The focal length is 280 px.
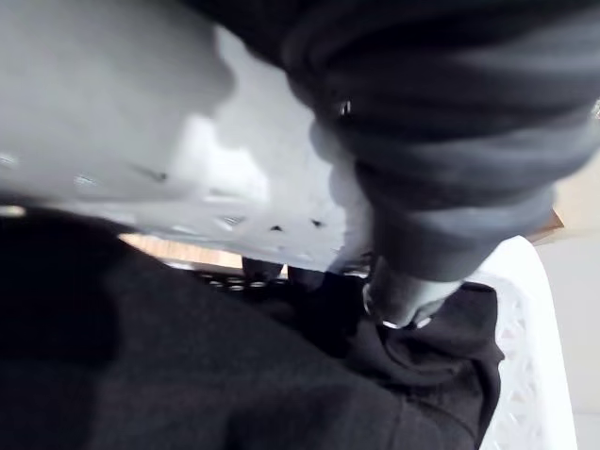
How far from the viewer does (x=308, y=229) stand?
8.2 centimetres

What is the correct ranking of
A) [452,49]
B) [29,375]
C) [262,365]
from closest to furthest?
[452,49] → [29,375] → [262,365]

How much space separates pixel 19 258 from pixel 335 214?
0.081m

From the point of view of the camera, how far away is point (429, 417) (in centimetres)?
11.5

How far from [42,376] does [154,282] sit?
0.032 meters

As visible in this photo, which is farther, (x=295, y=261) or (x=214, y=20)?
(x=295, y=261)

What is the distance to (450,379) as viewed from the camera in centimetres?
12.9

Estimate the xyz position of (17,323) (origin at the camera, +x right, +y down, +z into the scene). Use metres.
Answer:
(-0.067, 0.023, 0.068)

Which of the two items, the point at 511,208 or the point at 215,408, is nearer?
the point at 511,208

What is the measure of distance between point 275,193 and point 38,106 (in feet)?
0.158

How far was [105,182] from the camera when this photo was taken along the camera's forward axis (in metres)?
0.069

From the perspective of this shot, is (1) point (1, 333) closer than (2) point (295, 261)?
Yes

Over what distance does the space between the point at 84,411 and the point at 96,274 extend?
0.035 m

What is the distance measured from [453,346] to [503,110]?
11.3 centimetres

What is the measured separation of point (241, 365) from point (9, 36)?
3.56 inches

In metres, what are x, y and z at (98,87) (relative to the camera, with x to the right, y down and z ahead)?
(-0.038, -0.026, 0.056)

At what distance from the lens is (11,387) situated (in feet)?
0.203

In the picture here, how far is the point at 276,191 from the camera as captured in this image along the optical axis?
6.9 cm

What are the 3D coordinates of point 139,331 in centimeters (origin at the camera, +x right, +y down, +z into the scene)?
(-4.5, 3.0, 8.0)

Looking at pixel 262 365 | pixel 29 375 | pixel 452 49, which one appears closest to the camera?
pixel 452 49

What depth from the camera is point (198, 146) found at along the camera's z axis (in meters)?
0.065

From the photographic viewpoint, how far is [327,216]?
7.4 cm

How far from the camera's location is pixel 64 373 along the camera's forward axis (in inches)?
2.69
